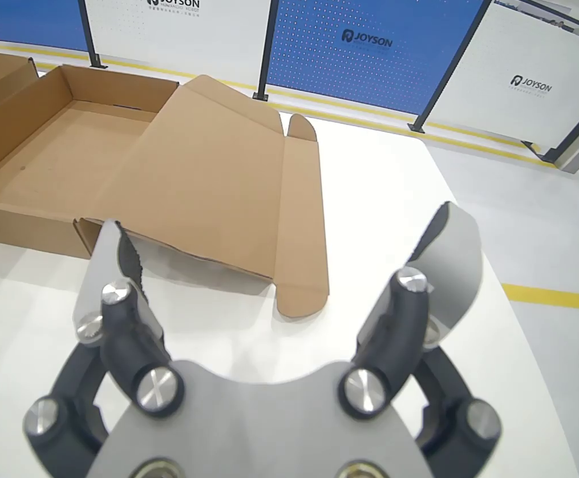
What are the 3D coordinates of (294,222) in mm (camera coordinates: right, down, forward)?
(7, -23, 376)

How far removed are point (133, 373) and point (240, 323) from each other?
22.6 centimetres

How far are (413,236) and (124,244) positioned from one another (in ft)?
1.318

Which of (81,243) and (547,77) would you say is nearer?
(81,243)

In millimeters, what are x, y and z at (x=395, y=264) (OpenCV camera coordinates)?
(138, 33, 375)

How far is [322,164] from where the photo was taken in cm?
47.6

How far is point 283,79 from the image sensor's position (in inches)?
88.66

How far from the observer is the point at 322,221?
1.281 ft

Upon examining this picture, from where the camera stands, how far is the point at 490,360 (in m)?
0.322

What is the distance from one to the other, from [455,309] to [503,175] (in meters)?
2.806

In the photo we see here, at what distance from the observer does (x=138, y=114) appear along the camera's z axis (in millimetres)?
450

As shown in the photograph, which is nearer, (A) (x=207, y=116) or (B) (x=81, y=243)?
(B) (x=81, y=243)

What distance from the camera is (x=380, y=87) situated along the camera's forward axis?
2283 millimetres

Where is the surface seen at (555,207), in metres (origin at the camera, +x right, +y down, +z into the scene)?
(2.031, -0.235, 2.115)

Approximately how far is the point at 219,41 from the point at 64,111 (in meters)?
2.121

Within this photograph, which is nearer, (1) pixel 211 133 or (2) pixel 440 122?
(1) pixel 211 133

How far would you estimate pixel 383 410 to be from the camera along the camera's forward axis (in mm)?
62

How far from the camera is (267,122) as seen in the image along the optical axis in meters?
0.485

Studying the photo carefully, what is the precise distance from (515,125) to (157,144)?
3.246 m

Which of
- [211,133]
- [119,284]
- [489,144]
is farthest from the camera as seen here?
[489,144]

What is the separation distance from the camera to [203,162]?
34.9 centimetres

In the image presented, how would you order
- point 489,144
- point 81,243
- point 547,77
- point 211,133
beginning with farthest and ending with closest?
point 489,144 → point 547,77 → point 211,133 → point 81,243

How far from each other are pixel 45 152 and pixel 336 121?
7.460 feet
